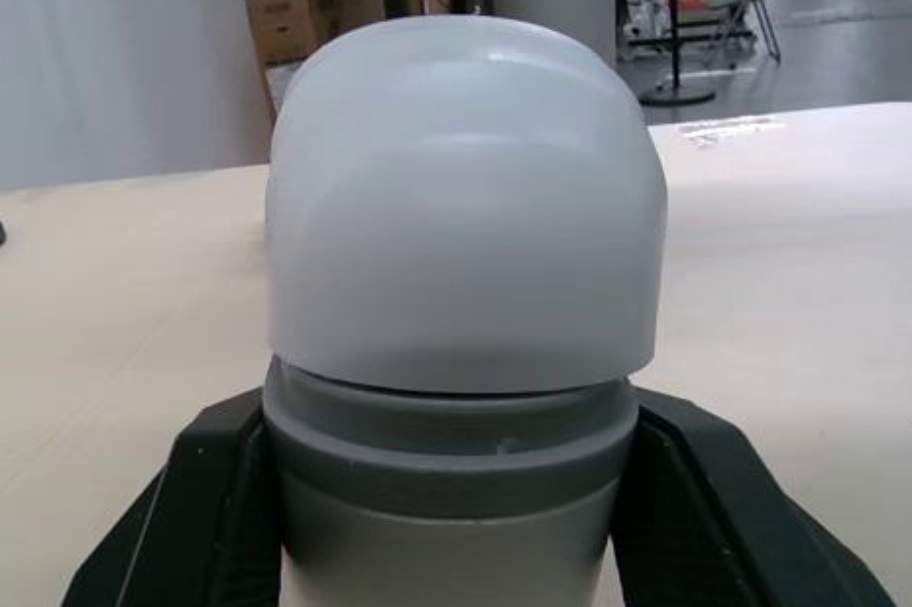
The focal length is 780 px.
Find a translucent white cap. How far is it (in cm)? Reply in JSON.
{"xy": [464, 191], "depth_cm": 6.8}
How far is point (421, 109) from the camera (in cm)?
7.1
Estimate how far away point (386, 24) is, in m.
0.081
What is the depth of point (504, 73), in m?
0.073
